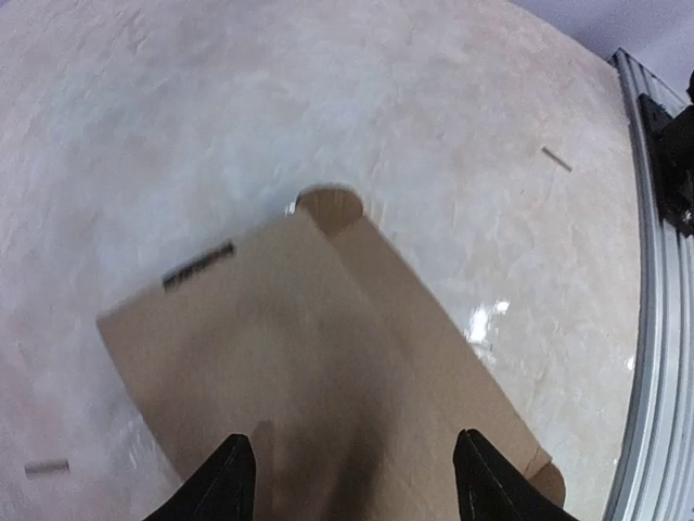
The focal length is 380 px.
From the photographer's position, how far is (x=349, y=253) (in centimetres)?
20.1

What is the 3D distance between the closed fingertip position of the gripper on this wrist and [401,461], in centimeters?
3.7

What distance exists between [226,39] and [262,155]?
0.398 feet

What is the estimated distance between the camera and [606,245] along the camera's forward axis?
249 mm

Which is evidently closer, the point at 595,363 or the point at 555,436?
the point at 555,436

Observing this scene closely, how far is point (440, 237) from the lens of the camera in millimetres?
220

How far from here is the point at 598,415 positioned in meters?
0.197

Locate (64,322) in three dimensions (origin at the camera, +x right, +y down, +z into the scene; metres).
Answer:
(-0.147, 0.032, 0.160)

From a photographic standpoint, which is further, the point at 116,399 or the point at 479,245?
the point at 479,245

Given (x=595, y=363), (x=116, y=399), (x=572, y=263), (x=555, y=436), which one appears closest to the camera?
(x=116, y=399)

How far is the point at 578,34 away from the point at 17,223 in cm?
66.3

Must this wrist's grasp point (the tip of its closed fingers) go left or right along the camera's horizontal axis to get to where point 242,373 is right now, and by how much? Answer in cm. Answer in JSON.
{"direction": "left", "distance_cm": 3.7}

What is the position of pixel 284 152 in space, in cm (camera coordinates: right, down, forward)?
(-3.8, -6.5, 22.1)

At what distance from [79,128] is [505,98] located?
327 millimetres

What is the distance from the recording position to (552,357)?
0.206m

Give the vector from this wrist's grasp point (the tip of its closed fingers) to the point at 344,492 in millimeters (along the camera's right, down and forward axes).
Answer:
(-3, 27, 19)

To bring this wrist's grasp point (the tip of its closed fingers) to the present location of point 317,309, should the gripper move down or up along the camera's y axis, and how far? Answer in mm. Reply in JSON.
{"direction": "up", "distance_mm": 34}

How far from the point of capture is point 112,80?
0.219 meters

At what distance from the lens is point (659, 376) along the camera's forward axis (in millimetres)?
216

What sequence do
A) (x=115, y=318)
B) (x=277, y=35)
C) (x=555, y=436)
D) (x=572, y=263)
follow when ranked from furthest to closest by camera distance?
1. (x=277, y=35)
2. (x=572, y=263)
3. (x=555, y=436)
4. (x=115, y=318)

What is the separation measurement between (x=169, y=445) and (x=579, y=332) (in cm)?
23.7

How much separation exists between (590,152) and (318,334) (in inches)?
11.84

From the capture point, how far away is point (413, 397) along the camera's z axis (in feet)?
0.426

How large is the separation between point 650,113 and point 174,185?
49.9cm

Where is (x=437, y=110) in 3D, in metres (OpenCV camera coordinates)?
(0.065, -0.110, 0.260)

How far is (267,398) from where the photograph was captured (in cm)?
12.0

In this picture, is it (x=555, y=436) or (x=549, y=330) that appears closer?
(x=555, y=436)
